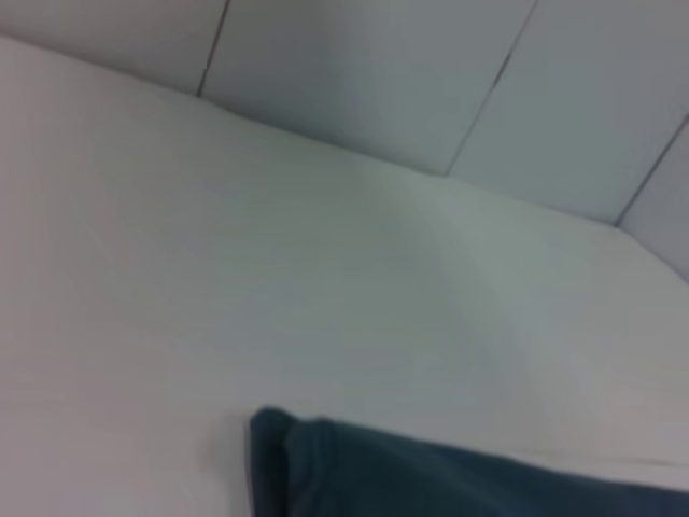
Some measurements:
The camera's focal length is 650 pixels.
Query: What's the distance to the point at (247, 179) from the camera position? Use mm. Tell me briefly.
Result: The point at (247, 179) lies at roughly 683 millimeters from the camera.
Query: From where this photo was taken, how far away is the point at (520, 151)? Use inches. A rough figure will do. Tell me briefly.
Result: The camera is separated from the point at (520, 151) by 41 inches.
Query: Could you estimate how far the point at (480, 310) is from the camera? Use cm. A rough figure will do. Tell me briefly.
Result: The depth of the point at (480, 310) is 63 centimeters.
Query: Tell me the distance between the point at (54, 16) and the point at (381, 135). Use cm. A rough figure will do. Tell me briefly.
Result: Measured in 3D, the distance from the point at (54, 16) to the point at (381, 135) is 44 centimeters.
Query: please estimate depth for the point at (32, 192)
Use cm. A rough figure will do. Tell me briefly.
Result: From where the picture was taken, the point at (32, 192) is about 50 centimeters away.
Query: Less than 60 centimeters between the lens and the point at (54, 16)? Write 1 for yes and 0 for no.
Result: 0
